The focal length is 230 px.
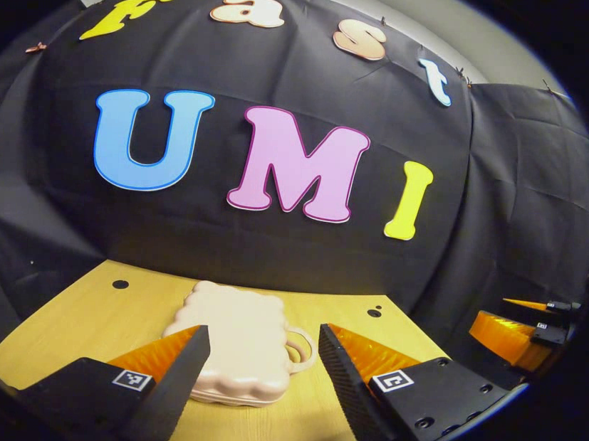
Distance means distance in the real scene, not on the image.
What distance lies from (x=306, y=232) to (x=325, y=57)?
2.084 feet

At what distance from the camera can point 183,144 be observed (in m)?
0.506

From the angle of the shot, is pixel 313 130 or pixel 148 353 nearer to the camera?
pixel 148 353

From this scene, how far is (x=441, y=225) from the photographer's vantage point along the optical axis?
2.624 feet

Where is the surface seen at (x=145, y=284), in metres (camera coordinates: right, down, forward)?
(-0.471, 0.232, 0.600)

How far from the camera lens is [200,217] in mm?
595

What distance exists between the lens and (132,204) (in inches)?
21.13

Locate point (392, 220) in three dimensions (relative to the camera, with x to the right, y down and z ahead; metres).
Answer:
(0.327, -0.003, 0.724)

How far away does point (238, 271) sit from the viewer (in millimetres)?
714

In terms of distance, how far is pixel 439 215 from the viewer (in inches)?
30.87

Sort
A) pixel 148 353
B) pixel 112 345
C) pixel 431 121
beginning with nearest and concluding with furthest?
pixel 148 353, pixel 112 345, pixel 431 121

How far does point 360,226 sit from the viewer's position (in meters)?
0.703

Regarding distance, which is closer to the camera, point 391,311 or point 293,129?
point 293,129

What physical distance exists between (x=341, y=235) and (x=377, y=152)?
31.4 centimetres

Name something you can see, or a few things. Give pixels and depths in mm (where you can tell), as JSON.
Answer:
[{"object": "little pink suitcase", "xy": [238, 348]}, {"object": "wooden desk", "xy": [95, 319], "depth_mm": 357}]

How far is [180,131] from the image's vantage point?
1.621 ft

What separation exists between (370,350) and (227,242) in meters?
0.596

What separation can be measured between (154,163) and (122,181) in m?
0.114
